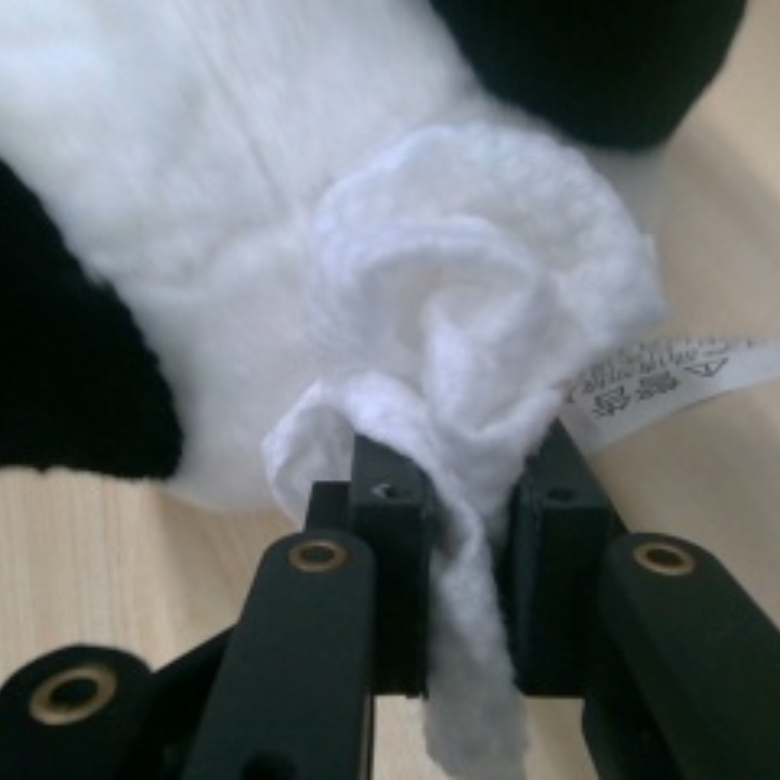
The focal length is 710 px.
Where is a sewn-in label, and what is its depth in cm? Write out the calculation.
Location: (671, 372)
Edge pixels: (662, 340), (687, 404)
Size in the image = √((687 - 662)² + (404 - 340)²) = 69 px
Actual size ≈ 1.5 cm
Depth = focal length · actual size / size in the image = 710 · 1.5 / 69 = 15.4 cm
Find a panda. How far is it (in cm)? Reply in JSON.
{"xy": [359, 151], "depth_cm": 8.6}
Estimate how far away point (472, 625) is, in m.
0.08
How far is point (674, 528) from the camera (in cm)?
13.9
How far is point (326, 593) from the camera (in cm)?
6.5
